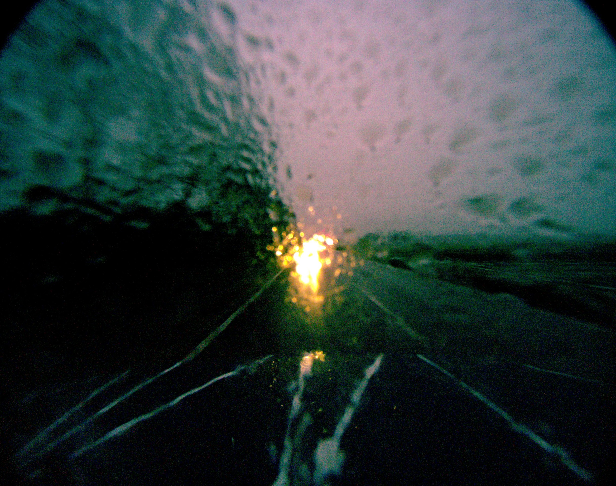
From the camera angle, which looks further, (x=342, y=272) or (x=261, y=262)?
(x=261, y=262)

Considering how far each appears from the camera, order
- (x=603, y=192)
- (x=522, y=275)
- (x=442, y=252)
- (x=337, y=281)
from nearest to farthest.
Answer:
(x=603, y=192)
(x=337, y=281)
(x=522, y=275)
(x=442, y=252)

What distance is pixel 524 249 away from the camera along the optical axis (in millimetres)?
54621

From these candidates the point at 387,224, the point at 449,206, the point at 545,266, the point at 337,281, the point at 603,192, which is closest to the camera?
the point at 603,192

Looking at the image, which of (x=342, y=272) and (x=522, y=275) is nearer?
(x=342, y=272)

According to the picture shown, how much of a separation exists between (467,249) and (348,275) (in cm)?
6211

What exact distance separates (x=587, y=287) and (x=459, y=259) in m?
22.2

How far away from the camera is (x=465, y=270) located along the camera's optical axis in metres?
20.1

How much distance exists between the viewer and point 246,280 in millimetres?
11370

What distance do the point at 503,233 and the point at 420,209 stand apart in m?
0.74

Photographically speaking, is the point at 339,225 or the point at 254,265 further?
the point at 254,265

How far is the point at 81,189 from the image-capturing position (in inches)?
309

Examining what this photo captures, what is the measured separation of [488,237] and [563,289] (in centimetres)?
1572

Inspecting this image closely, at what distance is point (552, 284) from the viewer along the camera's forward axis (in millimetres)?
13277

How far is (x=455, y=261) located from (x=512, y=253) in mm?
24466

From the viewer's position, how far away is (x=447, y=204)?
219 centimetres

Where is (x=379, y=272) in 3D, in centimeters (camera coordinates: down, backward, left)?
(153, -1239, -402)

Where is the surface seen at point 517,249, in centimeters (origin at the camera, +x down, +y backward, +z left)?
(92, -5590, -5373)

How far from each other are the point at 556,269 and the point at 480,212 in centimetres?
2754

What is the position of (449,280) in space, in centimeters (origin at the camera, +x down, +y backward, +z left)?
(166, -1025, -665)

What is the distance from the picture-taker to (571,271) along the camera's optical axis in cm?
1875

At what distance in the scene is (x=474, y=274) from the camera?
18027mm

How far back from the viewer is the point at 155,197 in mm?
13201
